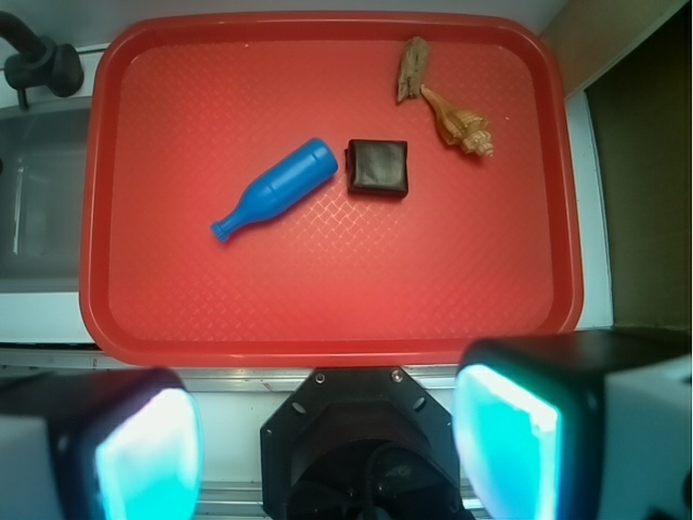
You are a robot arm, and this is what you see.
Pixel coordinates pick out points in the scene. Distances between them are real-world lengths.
**Question:** Measure the straight-line distance from point [461, 217] to point [575, 317]. Use a full sentence.
**Answer:** distance from point [461, 217] to point [575, 317] is roughly 0.13 m

**Question:** please estimate depth for point [561, 281]
Use a full sentence.
**Answer:** From the look of it, point [561, 281] is 0.30 m from the camera.

**Question:** From where this photo was taken, how far away is point [571, 18]? Use a full sentence.
**Answer:** The camera sees point [571, 18] at a depth of 0.28 m.

